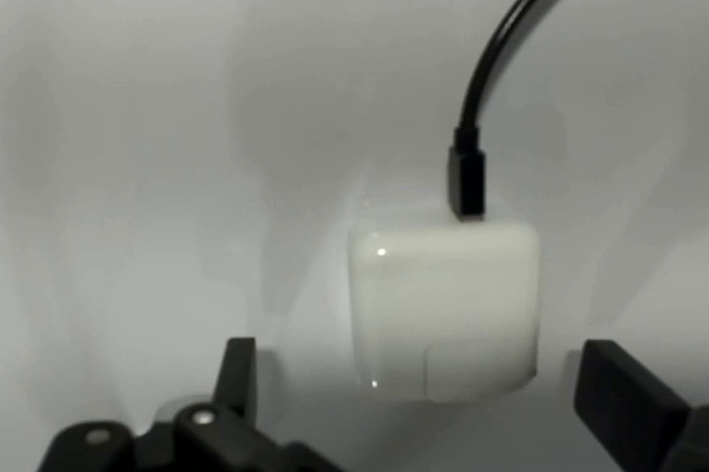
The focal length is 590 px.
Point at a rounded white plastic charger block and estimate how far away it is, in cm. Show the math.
Position in the image: (446, 310)
Opposite edges: (351, 316), (538, 309)
Size in pixels = sqrt((538 - 351)^2 + (316 - 309)^2) = 187 px
True size ≈ 4.6 cm
Depth = focal length * true size / size in pixels = 590 * 4.6 / 187 = 14.5 cm
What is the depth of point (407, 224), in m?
0.150
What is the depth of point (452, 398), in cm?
15.5
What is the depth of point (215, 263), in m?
0.173
